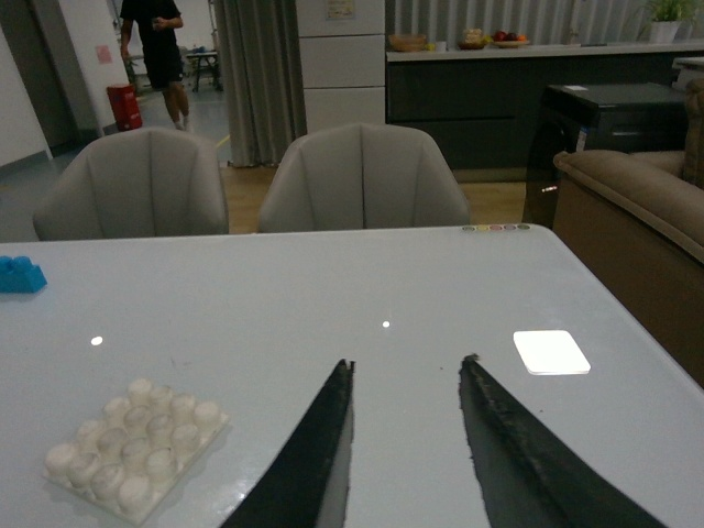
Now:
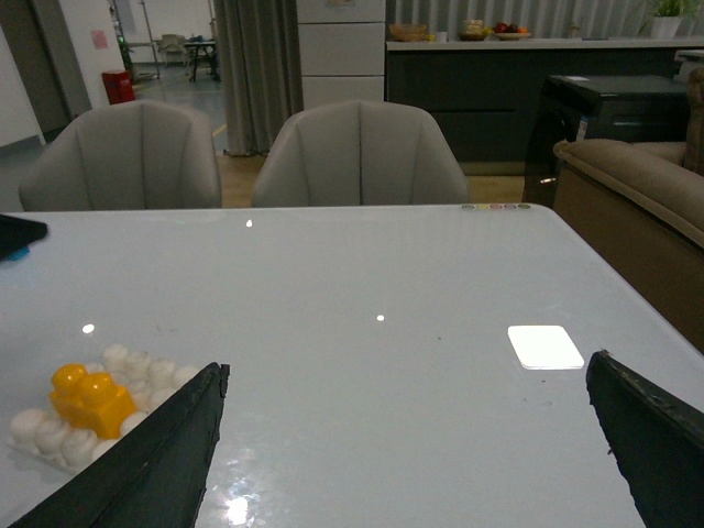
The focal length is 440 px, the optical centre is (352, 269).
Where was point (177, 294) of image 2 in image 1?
[190, 325]
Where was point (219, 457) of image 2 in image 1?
[234, 492]
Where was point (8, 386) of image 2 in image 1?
[35, 422]
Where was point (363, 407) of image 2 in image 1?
[370, 439]
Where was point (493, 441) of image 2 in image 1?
hidden
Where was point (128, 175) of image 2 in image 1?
[137, 200]
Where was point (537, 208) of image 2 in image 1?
[536, 229]
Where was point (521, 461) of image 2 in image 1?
hidden
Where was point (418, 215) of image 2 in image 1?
[420, 237]
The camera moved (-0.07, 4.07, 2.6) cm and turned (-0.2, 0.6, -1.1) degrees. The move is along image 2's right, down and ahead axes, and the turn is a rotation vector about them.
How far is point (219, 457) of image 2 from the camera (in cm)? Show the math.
Same point in image 1: (234, 492)
Lens distortion: small
With the camera's turn undone = (234, 492) rotated by (0.2, -0.6, 1.1) degrees = (225, 488)
Parallax in y = 488 − 457 = 31 px
Pixels from centre = 488 − 269 = 219 px
Depth = (focal length × move down − pixels from centre × move ahead) ÷ parallax = (440 × 4.07 − 219 × 2.6) ÷ 31 = (1790.8 − 569.4) ÷ 31 = 1221.4 ÷ 31 = 39.4 cm
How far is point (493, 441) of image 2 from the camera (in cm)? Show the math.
Same point in image 1: hidden, so can't triangulate
Depth ≈ 40.0 cm
